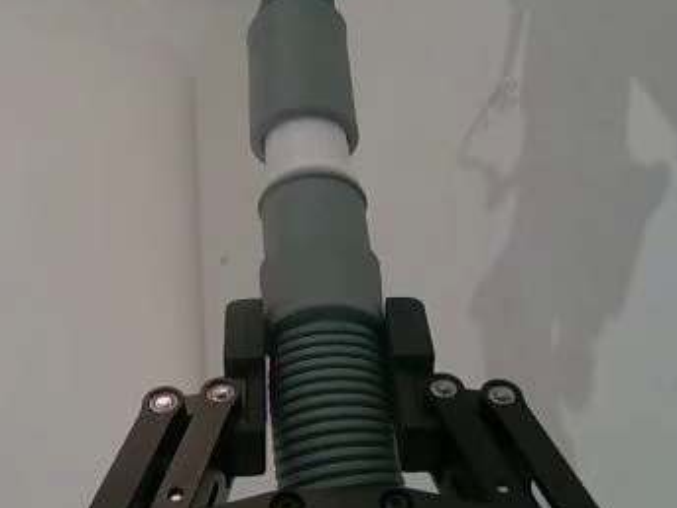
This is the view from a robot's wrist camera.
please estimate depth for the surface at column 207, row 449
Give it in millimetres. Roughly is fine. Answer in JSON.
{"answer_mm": 142}

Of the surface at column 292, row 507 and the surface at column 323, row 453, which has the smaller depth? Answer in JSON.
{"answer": "surface at column 292, row 507"}

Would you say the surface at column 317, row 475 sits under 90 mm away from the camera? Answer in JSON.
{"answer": false}

